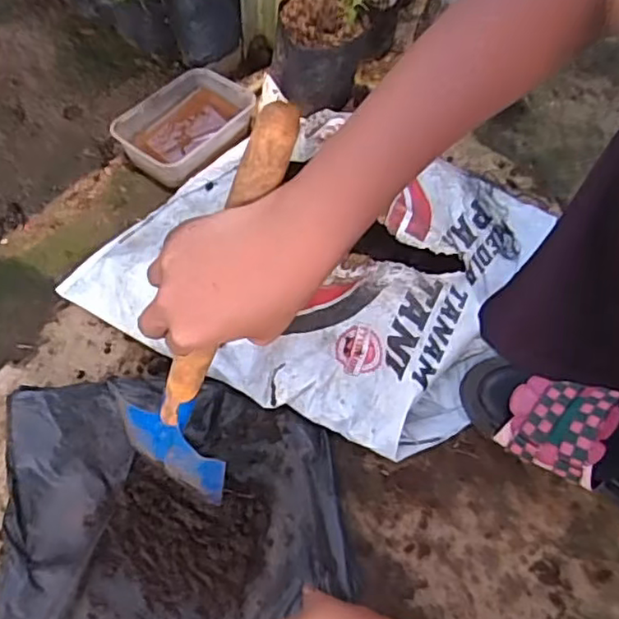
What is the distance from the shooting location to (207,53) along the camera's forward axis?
89.1 cm

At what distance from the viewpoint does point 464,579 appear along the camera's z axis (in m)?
0.613

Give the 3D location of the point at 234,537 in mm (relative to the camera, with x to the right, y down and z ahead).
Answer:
(-71, 217, 605)

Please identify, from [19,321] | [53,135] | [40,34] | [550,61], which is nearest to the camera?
[550,61]

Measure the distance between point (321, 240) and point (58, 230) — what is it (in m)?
0.553

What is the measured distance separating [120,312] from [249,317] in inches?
15.93

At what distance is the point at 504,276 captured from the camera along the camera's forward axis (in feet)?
2.317

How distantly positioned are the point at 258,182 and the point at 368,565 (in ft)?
1.389

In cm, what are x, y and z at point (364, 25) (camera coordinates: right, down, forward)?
(6.8, -35.3, 78.3)

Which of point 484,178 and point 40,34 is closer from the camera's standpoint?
point 484,178

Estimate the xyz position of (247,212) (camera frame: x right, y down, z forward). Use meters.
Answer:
(-0.034, -0.053, 0.344)

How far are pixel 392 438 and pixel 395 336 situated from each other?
0.335 ft

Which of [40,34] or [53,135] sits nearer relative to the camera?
[53,135]

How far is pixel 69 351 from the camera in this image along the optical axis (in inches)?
27.33

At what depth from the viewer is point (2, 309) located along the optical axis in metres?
0.729

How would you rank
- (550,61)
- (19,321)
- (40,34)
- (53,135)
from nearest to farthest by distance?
(550,61)
(19,321)
(53,135)
(40,34)

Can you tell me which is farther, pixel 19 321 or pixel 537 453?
pixel 19 321

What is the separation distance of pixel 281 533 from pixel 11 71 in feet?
2.530

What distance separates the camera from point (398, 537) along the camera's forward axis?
62.8 centimetres

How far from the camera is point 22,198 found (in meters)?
0.816

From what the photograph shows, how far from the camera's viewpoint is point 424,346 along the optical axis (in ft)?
2.098

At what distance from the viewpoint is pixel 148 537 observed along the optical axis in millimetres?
605

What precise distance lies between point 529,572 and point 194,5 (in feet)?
2.568
